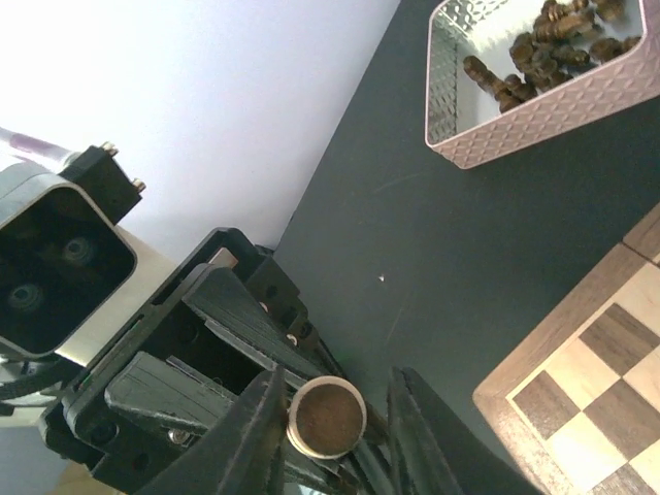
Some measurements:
(1) Guess how far the pink tin seen at x=536, y=119 is from the lens.
Options: 439mm | 307mm
Solution: 307mm
(2) Which is the more distant of point x=459, y=66 and the board seen at x=593, y=402?
Options: point x=459, y=66 | the board seen at x=593, y=402
Solution: point x=459, y=66
(3) Is point x=61, y=65 farther from the camera than point x=384, y=398?
Options: No | Yes
Solution: Yes
(4) So how far away from us is point x=219, y=55 in this picture?
Options: 579mm | 924mm | 362mm | 1475mm
Solution: 579mm
(5) Compare point x=533, y=407 with point x=500, y=30: which one is closer to the camera?
Options: point x=500, y=30 | point x=533, y=407
Solution: point x=533, y=407
